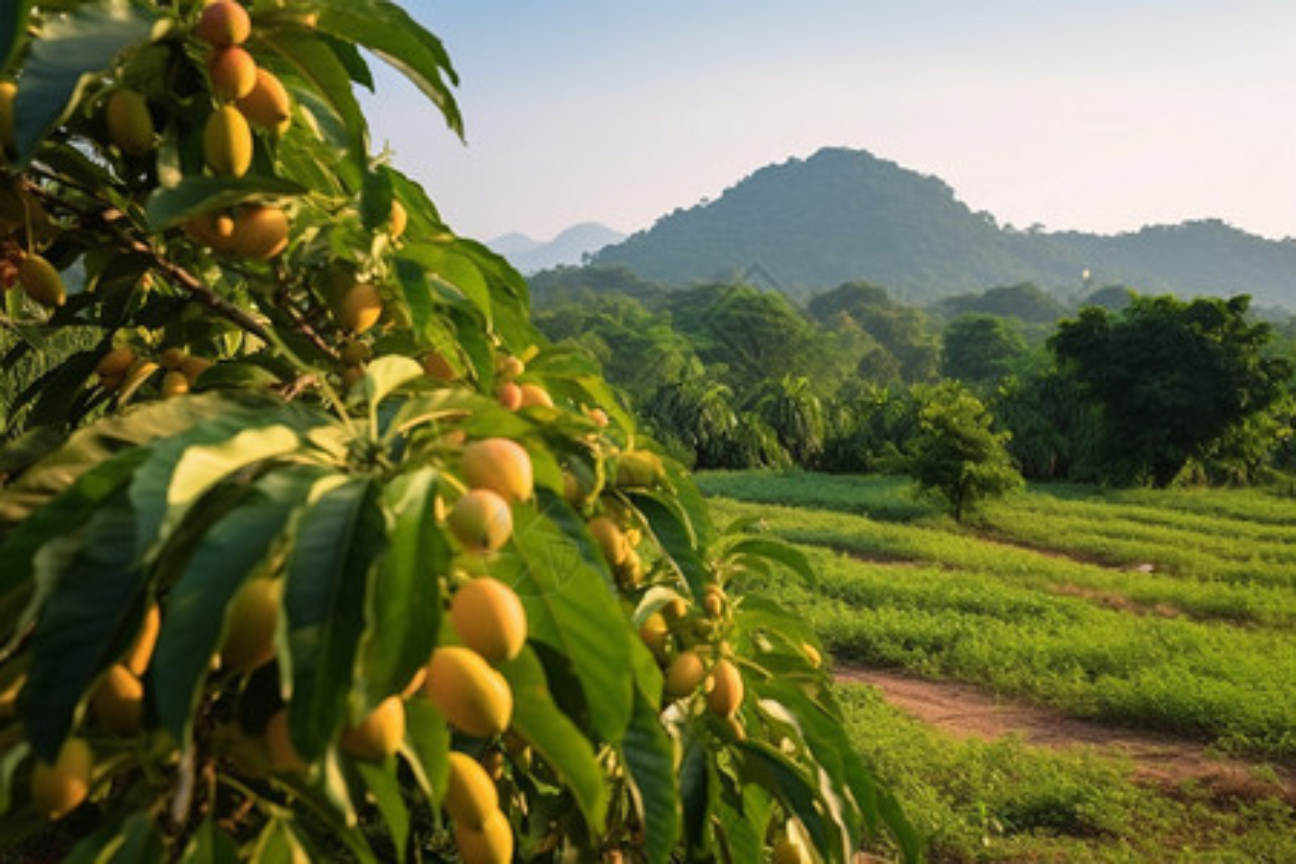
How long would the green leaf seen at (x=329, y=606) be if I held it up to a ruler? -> 6.9 inches.
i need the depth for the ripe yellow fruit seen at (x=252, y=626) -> 34.7 inches.
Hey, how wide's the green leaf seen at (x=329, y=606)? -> 2.0 inches.
